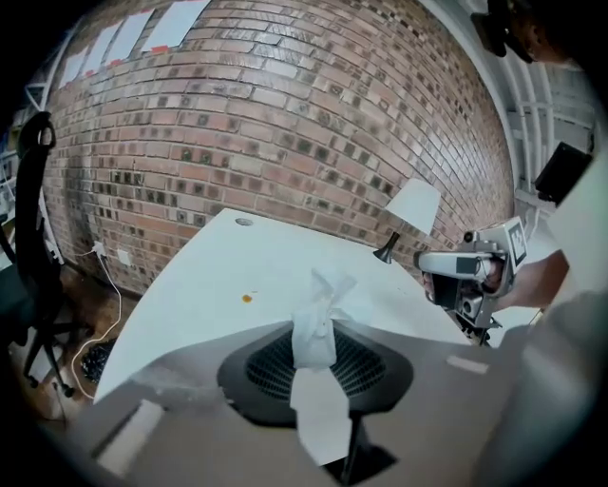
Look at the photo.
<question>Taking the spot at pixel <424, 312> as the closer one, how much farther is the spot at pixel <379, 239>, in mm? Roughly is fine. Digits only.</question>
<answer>369</answer>
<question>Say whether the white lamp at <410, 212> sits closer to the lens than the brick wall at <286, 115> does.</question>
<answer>no</answer>
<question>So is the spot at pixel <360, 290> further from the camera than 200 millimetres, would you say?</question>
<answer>yes</answer>
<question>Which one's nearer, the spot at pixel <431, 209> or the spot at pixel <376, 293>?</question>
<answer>spot at pixel <376, 293></answer>
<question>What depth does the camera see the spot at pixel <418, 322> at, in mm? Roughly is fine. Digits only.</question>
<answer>292</answer>
